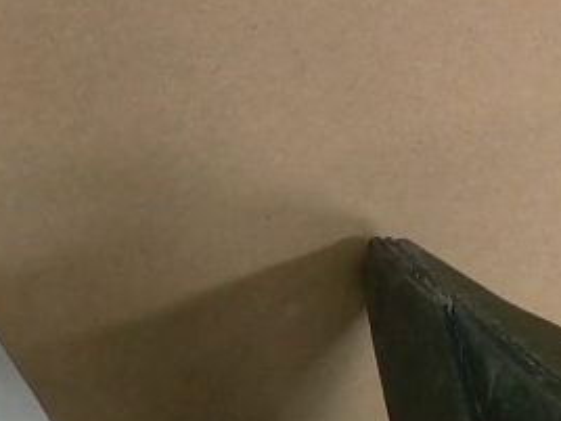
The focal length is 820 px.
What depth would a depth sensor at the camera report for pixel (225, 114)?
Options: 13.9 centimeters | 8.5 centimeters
13.9 centimeters
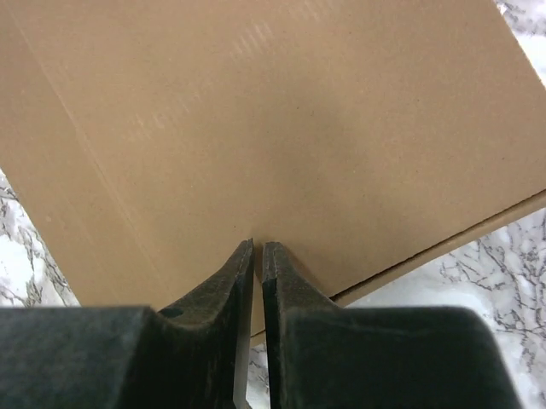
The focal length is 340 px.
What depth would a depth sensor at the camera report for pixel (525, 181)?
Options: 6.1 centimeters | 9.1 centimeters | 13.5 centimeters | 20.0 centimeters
13.5 centimeters
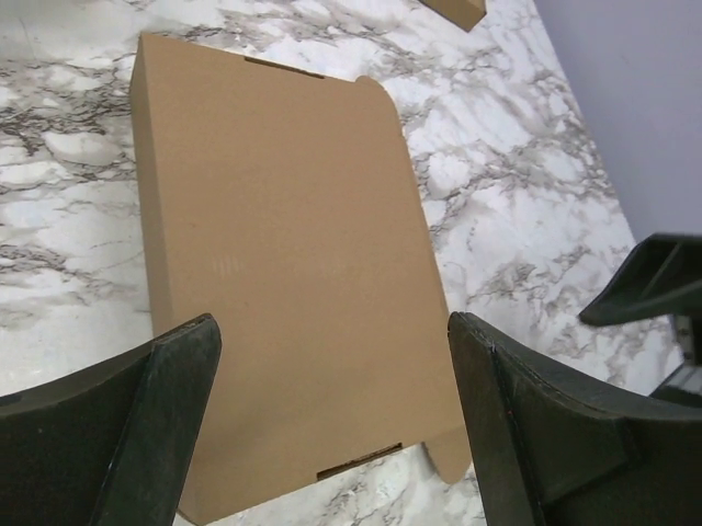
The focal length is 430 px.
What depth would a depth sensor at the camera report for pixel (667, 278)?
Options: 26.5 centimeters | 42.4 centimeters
26.5 centimeters
